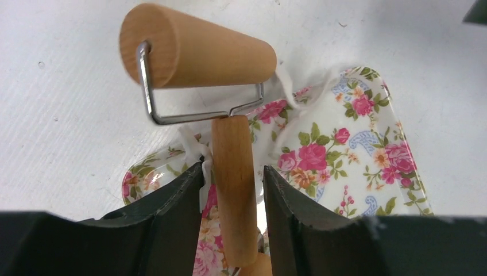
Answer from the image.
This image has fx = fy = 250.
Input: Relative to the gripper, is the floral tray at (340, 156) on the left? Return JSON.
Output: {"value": false}
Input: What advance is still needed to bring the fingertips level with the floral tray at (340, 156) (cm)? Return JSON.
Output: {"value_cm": 3.9}
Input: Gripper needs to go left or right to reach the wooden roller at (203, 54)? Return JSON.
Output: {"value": "left"}
